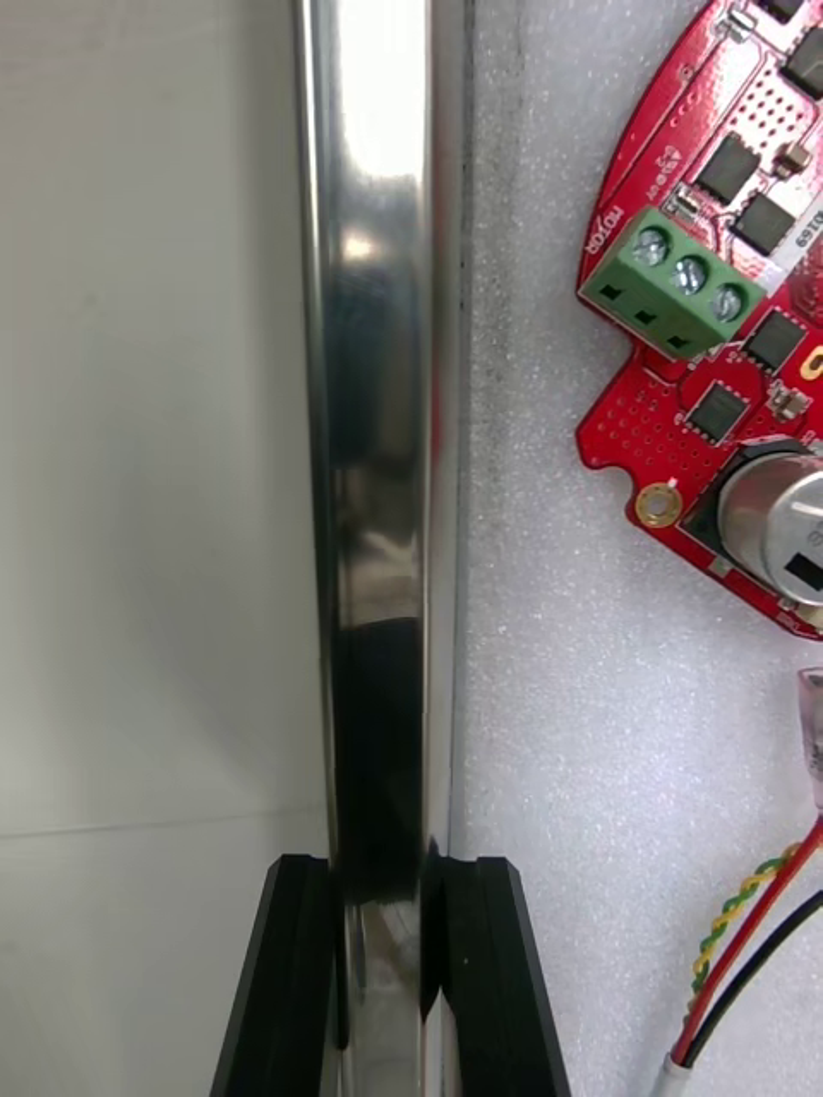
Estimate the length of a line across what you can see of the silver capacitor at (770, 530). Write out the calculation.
Physical span: about 1.8 cm
Edges: (770, 455), (770, 587)
Apparent span = 587 - 455 = 132 px
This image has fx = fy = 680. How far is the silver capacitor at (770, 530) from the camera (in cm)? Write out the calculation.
Distance from the camera = focal length * physical span / apparent span = 680 * 1.8 / 132 = 9.3 cm
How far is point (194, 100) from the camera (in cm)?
8.1
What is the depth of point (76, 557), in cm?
10.1
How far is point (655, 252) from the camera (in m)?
0.08
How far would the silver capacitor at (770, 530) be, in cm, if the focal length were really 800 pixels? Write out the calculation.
Distance from the camera = focal length * physical span / apparent span = 800 * 1.8 / 132 = 10.9 cm
